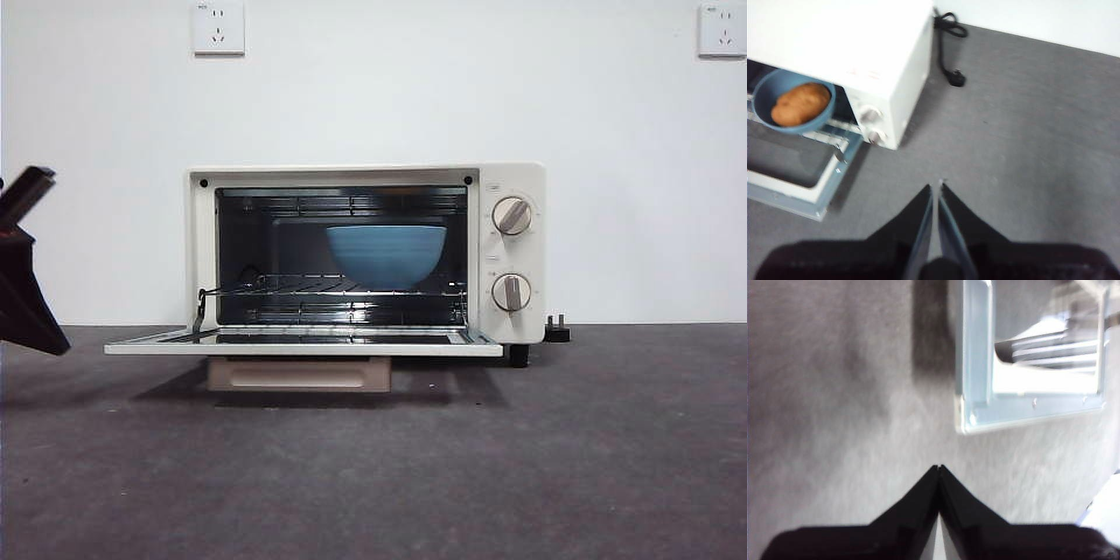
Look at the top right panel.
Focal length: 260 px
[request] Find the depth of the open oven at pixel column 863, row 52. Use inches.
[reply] About 14.4 inches from the camera.
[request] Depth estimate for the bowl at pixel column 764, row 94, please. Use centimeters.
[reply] It's 41.3 centimeters away.
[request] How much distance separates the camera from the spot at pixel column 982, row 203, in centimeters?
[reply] Approximately 49.7 centimeters.
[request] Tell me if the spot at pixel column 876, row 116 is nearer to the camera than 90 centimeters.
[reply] yes
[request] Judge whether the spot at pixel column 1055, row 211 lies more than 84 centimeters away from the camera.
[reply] no
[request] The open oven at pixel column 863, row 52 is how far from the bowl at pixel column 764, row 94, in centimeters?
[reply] roughly 18.1 centimeters
